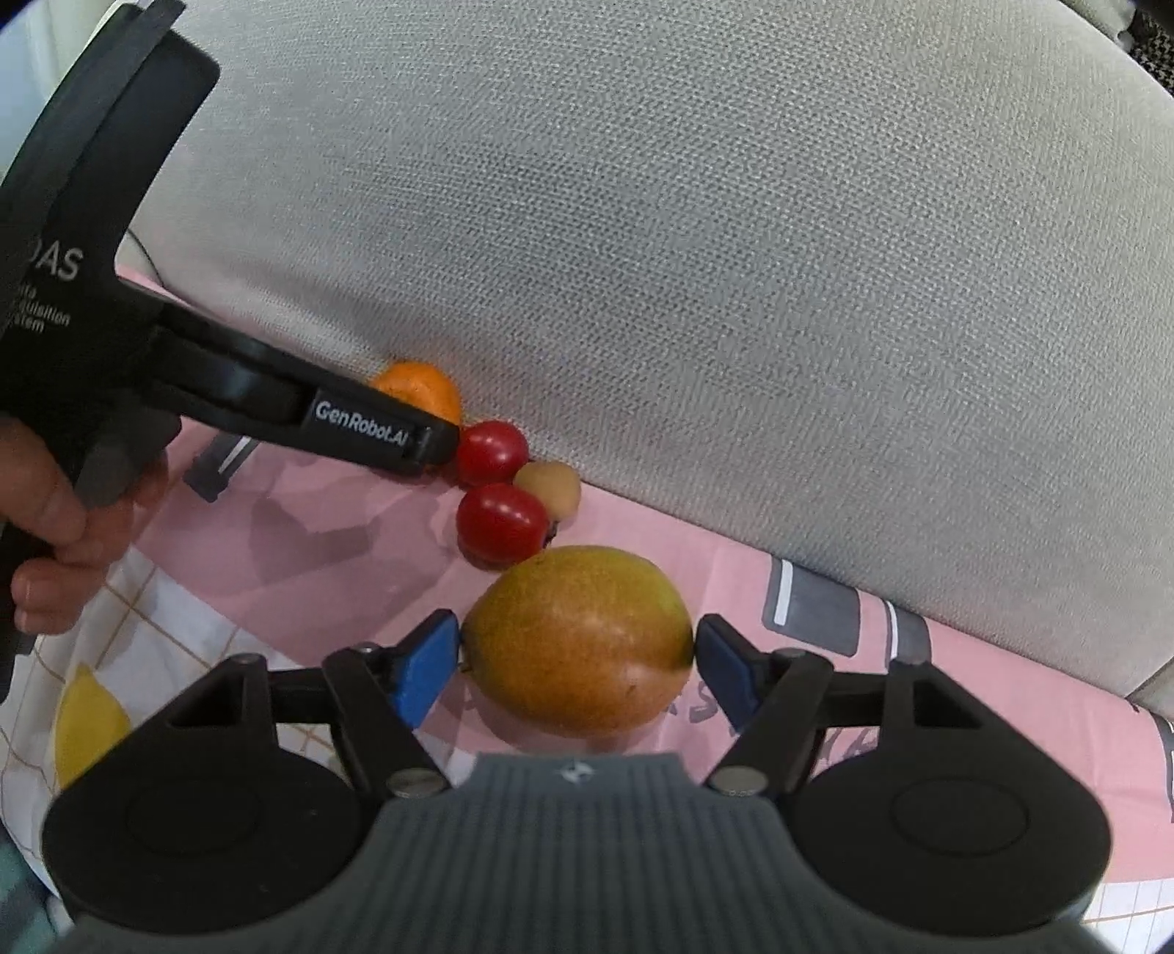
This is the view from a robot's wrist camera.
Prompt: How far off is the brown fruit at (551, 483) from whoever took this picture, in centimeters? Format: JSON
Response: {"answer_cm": 22.5}

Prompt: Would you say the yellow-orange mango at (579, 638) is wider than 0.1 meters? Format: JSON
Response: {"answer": false}

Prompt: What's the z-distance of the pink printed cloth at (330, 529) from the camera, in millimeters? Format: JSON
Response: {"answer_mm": 217}

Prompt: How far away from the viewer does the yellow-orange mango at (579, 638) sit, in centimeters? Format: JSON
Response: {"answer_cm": 12.2}

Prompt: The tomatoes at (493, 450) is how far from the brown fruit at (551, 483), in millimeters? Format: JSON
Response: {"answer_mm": 29}

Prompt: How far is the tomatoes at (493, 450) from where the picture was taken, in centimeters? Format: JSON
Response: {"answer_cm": 23.2}

